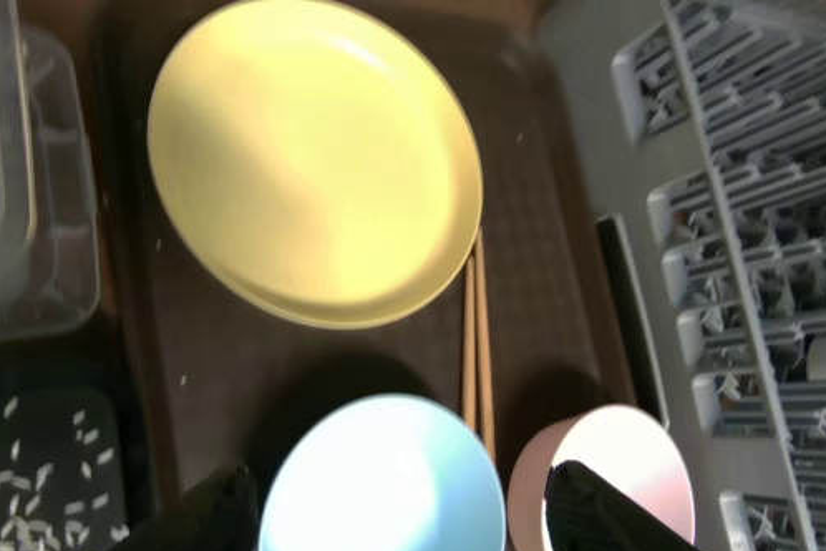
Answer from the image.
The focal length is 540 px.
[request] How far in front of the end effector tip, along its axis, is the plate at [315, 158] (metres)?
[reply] 0.235
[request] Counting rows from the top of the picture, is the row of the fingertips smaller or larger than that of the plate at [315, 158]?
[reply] larger
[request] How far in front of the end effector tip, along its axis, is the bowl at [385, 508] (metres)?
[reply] 0.134
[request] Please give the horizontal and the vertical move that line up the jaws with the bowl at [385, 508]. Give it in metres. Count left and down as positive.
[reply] (0.006, 0.150)
